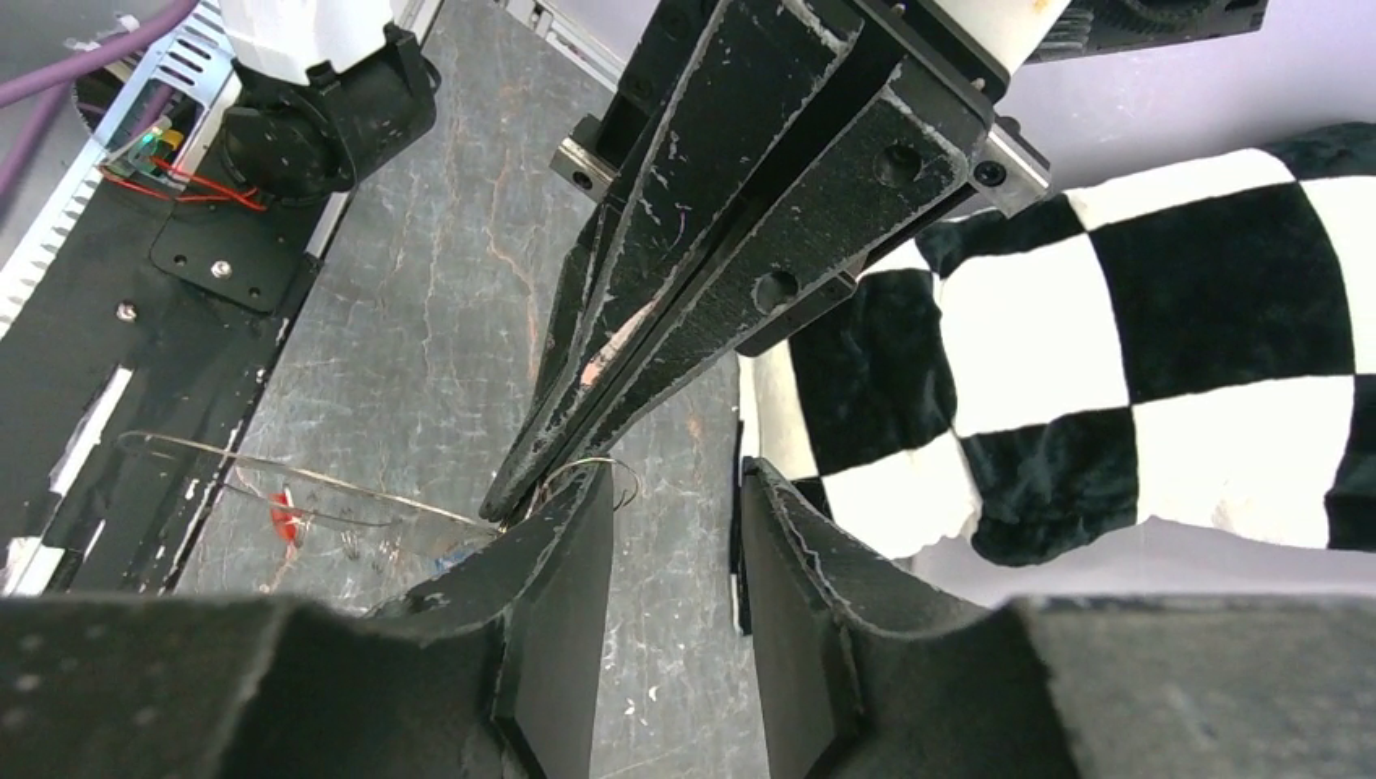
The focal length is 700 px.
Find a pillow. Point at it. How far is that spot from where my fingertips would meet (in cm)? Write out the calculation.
Where the fingertips would meet: at (677, 471), depth ≈ 15.0 cm
Pillow: at (1086, 369), depth ≈ 55.7 cm
Ahead = object depth - fingertip depth = 55.7 - 15.0 = 40.7 cm
Right of the fingertips ≈ 32.2 cm
Down from the fingertips ≈ -3.5 cm
Total distance = √(ahead² + right² + down²) = √(40.7² + 32.2² + (-3.5)²) = 52.0 cm
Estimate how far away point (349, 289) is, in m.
0.47
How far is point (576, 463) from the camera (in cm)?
14.9
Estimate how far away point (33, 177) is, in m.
0.37
